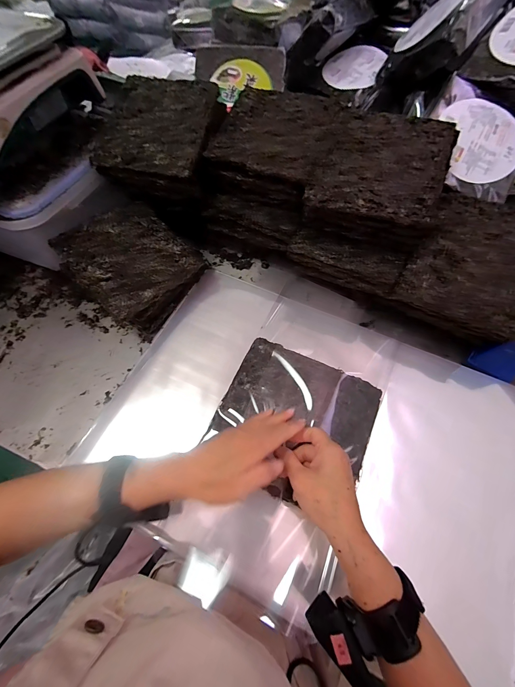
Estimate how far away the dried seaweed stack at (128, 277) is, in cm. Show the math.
Edge pixels: (49, 240), (156, 332)
Real span ≈ 25.7 cm
Span in pixels = √((156 - 49)² + (332 - 240)²) = 141 px
Focal length ≈ 290 px
Depth = focal length · real span / span in pixels = 290 · 25.7 / 141 = 52.9 cm
